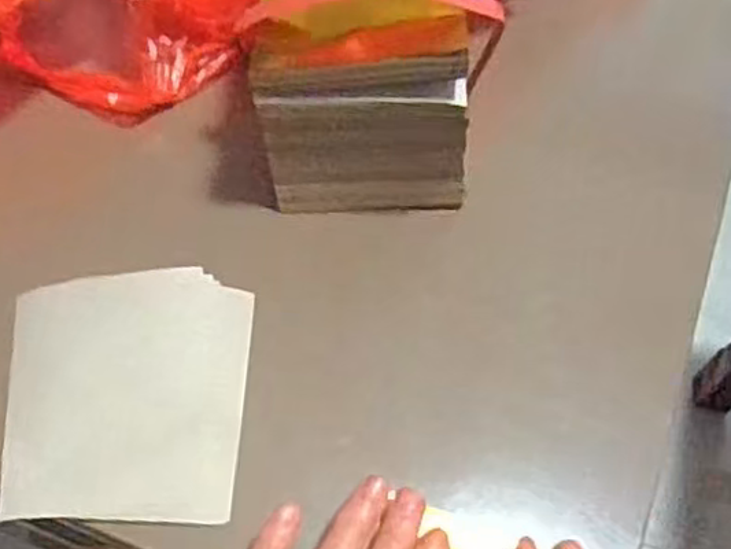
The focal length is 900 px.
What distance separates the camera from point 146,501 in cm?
35.9

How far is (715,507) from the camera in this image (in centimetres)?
127.4

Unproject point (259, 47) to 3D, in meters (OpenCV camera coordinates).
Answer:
(-0.047, -0.098, 0.398)

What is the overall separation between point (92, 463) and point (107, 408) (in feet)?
0.08

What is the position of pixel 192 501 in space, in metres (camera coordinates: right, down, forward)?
(-0.072, 0.094, 0.360)

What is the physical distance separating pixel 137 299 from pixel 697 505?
3.600 feet

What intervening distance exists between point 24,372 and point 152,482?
79mm

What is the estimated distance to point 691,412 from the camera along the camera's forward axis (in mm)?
1312

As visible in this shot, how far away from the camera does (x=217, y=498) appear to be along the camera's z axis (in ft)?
1.19

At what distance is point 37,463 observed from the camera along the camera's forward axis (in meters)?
0.36

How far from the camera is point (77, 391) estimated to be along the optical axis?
37.8 centimetres

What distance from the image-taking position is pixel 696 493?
1.29 m

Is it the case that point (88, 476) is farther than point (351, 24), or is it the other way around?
point (351, 24)

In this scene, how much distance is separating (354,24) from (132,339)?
16.9 cm

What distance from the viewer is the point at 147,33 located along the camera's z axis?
470 mm

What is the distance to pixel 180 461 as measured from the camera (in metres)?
0.37

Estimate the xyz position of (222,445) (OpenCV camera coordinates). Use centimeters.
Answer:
(-6.1, 7.3, 37.3)

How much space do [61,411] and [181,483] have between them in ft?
0.20

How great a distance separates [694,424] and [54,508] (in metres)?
1.12
